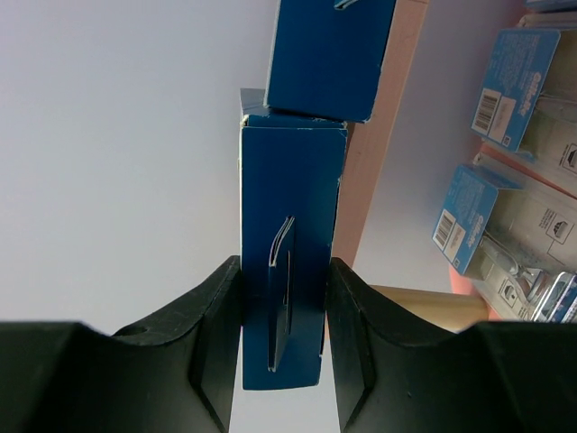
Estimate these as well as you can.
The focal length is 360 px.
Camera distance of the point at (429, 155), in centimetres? about 32.5 centimetres
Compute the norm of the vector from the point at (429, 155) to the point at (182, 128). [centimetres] about 22.5 centimetres
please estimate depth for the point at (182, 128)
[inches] about 12.4 inches
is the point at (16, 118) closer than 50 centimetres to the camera yes
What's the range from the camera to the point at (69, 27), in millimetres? about 280 millimetres
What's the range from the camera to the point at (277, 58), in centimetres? about 10.5 centimetres
